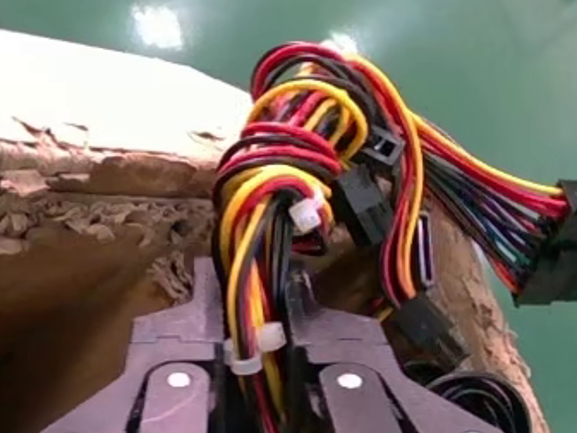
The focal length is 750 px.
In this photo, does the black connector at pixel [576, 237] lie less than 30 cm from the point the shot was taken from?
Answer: yes
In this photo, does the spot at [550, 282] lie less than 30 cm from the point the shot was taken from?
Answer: yes
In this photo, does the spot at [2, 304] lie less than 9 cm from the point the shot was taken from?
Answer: no
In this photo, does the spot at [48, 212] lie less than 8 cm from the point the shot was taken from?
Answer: no
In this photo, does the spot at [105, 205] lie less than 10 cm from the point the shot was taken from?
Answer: no
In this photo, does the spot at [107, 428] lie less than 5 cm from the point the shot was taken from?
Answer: no
